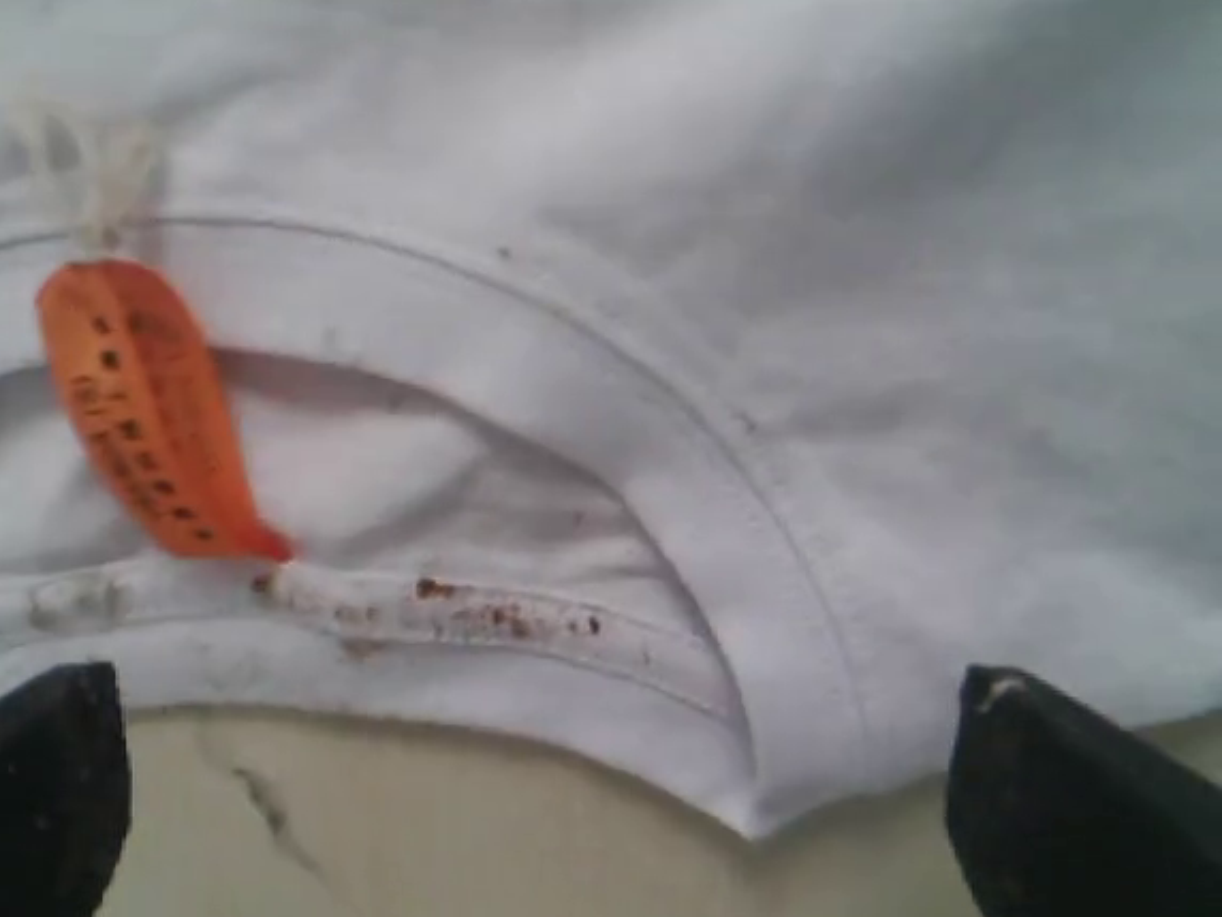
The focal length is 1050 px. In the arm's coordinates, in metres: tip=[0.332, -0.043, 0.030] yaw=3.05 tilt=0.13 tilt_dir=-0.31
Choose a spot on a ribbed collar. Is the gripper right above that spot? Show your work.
Ribbed collar: at (562, 400)
Going straight down, the gripper lands at: (580, 586)
Error right in the picture ≈ -0.003 m
Error up in the picture ≈ 0.029 m
Picture right, in the arm's axes = (cos(yaw), sin(yaw)) = (cos(3.05), sin(3.05)) = (-0.996, 0.091)
Picture up, in the arm's axes = (-sin(yaw), cos(yaw)) = (-0.091, -0.996)
Move = error right × picture right + error up × picture up = -0.003 × (-0.996, 0.091) + 0.029 × (-0.091, -0.996) = (0.000, -0.029) m
Goal = tip + move = (0.332, -0.043) + (0.000, -0.029) = (0.332, -0.072) m
Distance to move = √(0.000² + (-0.029)²) = 0.029 m
Lined up (within 0.02 m)? 0.029 ≥ 0.02, so no
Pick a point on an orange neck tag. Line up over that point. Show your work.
Orange neck tag: at (146, 413)
Going straight down, the gripper lands at: (580, 586)
Error right in the picture ≈ -0.058 m
Error up in the picture ≈ 0.029 m
Picture right, in the arm's axes = (cos(yaw), sin(yaw)) = (cos(3.05), sin(3.05)) = (-0.996, 0.091)
Picture up, in the arm's axes = (-sin(yaw), cos(yaw)) = (-0.091, -0.996)
Move = error right × picture right + error up × picture up = -0.058 × (-0.996, 0.091) + 0.029 × (-0.091, -0.996) = (0.055, -0.034) m
Goal = tip + move = (0.332, -0.043) + (0.055, -0.034) = (0.387, -0.077) m
Distance to move = √(0.055² + (-0.034)²) = 0.065 m
Already lined up (within 0.02 m)? 0.065 ≥ 0.02, so no
